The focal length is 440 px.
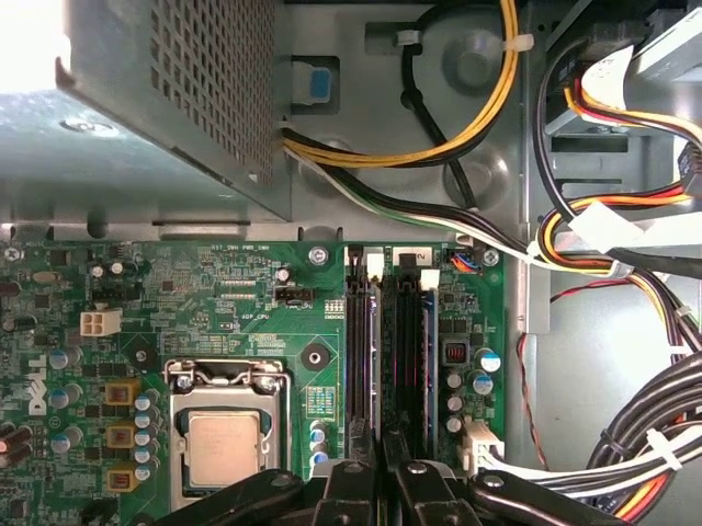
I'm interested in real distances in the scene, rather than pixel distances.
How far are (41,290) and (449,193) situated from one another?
0.184m

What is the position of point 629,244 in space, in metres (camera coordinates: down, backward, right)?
(-0.006, -0.116, 0.075)

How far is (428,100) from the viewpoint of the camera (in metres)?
0.194

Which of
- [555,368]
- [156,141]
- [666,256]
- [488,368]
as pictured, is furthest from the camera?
[555,368]

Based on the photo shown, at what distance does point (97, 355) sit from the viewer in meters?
0.188

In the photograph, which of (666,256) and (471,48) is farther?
(471,48)

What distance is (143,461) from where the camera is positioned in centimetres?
18.0

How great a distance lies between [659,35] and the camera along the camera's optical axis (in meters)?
0.116

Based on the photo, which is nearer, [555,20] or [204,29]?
[204,29]

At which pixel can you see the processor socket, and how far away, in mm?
[225,439], 182 mm

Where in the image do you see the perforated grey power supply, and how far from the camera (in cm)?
[166, 99], 6.8 cm

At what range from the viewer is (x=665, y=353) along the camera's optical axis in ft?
0.659

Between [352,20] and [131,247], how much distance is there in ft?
0.463

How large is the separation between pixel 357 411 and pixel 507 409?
0.232ft

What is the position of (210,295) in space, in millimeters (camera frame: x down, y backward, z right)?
(11, -187, -60)

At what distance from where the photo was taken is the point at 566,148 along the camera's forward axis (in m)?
0.188

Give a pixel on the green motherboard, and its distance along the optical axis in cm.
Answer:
(221, 297), 18.7 cm

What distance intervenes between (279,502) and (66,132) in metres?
0.077

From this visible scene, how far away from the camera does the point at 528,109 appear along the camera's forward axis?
0.617ft

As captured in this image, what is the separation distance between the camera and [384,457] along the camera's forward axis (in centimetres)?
12.3
